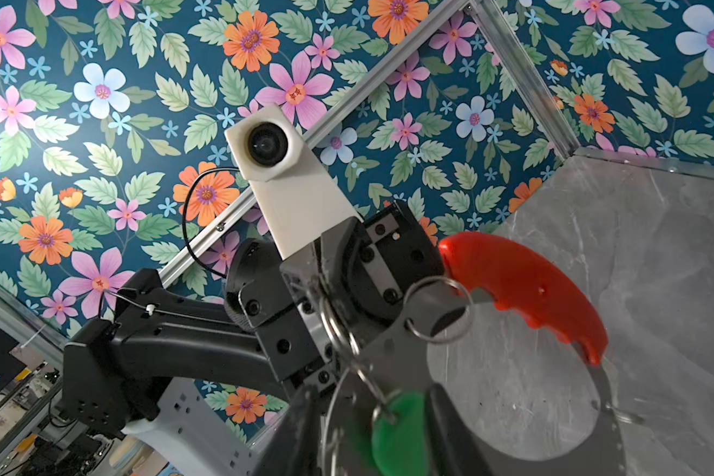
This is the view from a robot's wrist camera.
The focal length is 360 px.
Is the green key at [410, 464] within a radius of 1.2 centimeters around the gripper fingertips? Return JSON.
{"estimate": false}
